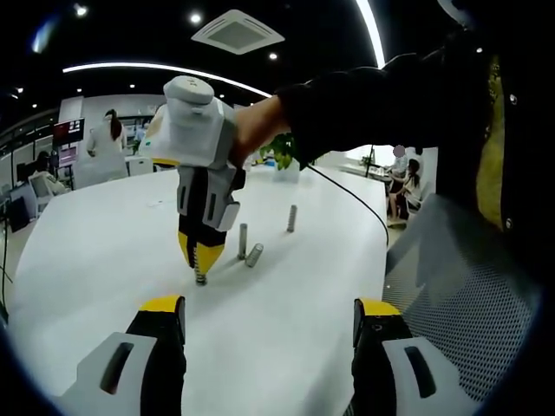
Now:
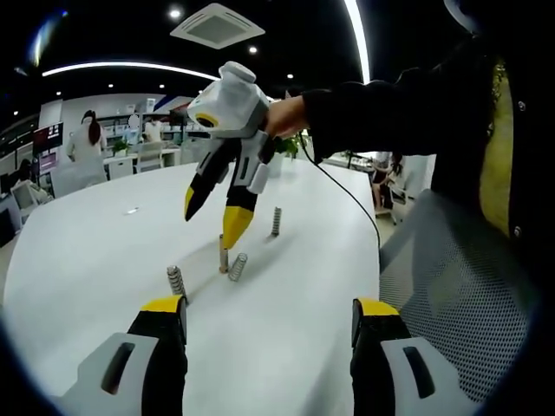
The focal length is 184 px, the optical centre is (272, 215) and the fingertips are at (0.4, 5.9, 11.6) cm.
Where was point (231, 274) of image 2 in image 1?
[247, 260]
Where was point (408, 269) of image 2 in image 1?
[413, 270]
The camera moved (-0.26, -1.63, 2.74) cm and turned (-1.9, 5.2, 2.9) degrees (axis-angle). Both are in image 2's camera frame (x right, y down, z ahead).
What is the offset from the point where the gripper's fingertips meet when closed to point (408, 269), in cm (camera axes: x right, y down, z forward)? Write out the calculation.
Match in image 1: (413, 270)
Lens distortion: too large to triangulate
Estimated depth ~ 23.9 cm
Right of the camera ~ 23.0 cm
Down from the camera ~ 9.1 cm
From the fingertips = (right, down, depth) - fingertips = (23.0, 9.1, 23.9) - (0.4, 5.9, 11.6) = (22.6, 3.2, 12.3) cm
Between the fingers? no
